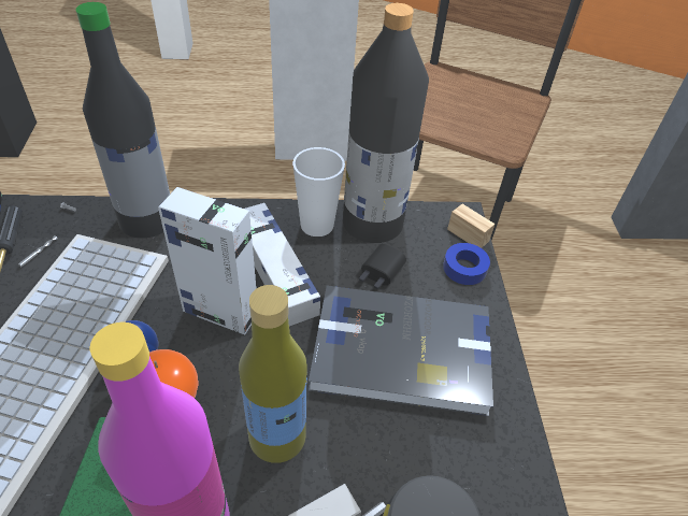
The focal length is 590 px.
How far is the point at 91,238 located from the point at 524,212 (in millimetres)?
1763

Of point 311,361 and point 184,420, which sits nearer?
point 184,420

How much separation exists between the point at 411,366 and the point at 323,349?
0.333 ft

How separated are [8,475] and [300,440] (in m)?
0.28

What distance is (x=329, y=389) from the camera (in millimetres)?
662

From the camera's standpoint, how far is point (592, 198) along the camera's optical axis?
7.554ft

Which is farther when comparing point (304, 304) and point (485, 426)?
point (304, 304)

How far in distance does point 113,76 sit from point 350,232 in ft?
1.18

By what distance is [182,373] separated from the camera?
606mm

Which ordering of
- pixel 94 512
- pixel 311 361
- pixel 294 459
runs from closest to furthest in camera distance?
pixel 94 512 → pixel 294 459 → pixel 311 361

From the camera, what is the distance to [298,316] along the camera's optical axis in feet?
2.36

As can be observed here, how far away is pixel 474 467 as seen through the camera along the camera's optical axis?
618mm

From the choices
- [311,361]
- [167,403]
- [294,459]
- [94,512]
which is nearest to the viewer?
[167,403]

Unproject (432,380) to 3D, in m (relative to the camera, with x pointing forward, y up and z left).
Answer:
(0.660, -0.135, -0.098)

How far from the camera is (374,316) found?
2.346ft

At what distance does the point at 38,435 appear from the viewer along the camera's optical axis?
0.60 m

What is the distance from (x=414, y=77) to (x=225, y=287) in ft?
1.02

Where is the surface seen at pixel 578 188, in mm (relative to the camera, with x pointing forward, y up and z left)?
(2338, 272, -923)

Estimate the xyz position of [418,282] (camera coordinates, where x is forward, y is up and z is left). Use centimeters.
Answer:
(78.4, -3.2, -9.8)

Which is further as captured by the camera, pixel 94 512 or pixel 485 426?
pixel 485 426

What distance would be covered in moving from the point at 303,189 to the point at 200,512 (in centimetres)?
41.6

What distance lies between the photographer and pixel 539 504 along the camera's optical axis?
0.59 metres

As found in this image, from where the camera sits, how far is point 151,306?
73.4 cm
